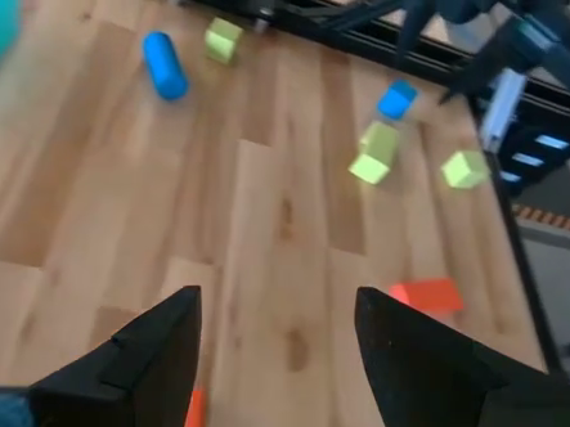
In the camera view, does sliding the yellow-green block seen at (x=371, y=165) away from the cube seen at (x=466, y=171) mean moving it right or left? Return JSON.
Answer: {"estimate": "left"}
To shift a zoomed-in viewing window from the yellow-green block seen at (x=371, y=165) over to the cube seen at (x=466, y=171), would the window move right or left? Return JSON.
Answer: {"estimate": "right"}
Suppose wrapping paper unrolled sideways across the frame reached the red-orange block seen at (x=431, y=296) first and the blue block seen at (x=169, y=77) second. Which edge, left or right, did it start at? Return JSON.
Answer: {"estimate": "right"}
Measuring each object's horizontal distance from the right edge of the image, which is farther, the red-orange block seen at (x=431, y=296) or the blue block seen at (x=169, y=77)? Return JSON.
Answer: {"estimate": "the blue block"}
